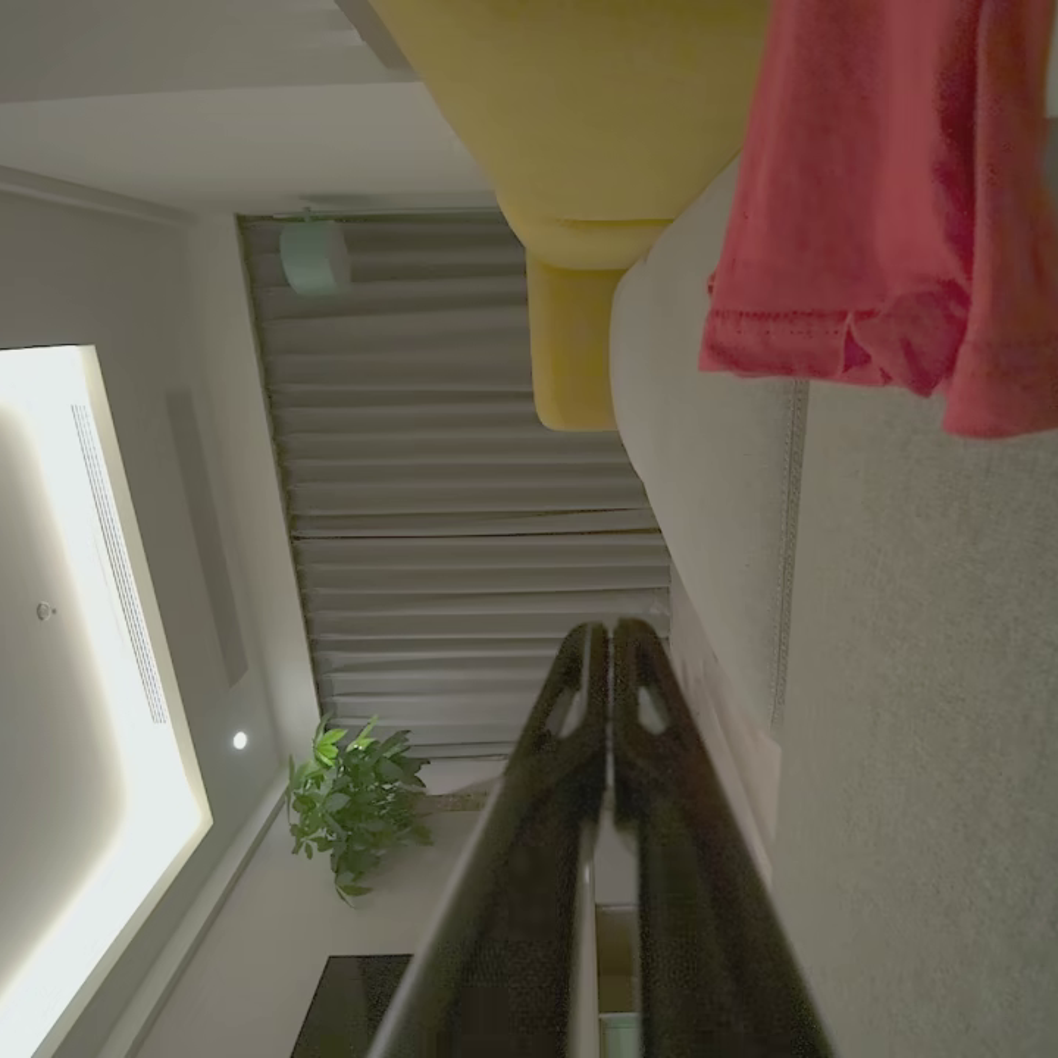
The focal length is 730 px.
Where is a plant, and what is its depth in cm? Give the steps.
Position in the image: (357, 783)
Edge pixels: (295, 849), (413, 756)
Apparent size = sqrt((413 - 295)**2 + (849 - 756)**2) = 150 px
Actual size ~ 73.9 cm
Distance = focal length * actual size / apparent size = 730 * 73.9 / 150 = 359.6 cm
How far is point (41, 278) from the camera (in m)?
2.429
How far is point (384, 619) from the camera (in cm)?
394.1
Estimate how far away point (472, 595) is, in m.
3.918
